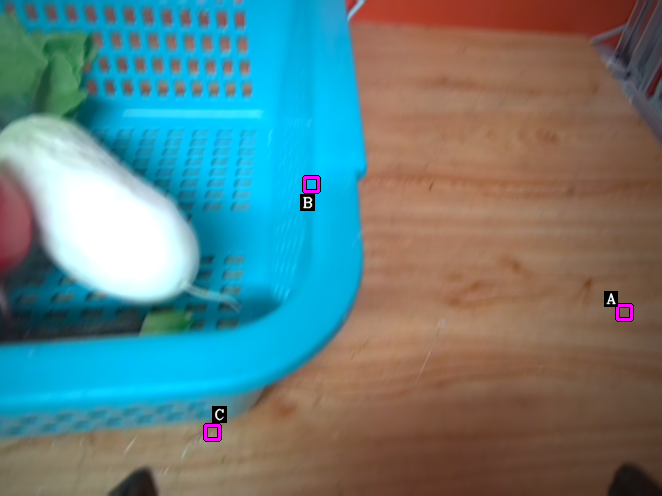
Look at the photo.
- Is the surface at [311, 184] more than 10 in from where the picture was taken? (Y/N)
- N
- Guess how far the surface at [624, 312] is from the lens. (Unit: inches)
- 9.1 in
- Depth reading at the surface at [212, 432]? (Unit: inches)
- 7.9 in
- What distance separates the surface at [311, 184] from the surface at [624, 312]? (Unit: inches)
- 7.6 in
